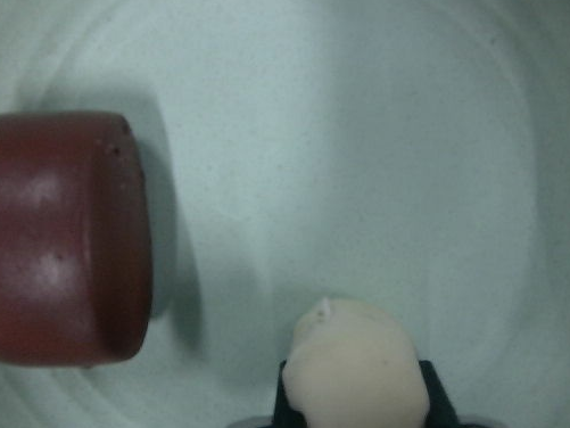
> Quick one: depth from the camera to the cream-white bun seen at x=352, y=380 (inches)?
4.7 inches
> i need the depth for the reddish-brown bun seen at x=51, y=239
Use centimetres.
11.1 centimetres
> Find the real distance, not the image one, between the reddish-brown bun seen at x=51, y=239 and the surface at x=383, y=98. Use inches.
3.4 inches
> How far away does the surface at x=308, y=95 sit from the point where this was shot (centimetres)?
14.0 centimetres
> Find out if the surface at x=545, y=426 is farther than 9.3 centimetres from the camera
yep
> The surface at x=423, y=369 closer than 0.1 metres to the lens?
nope
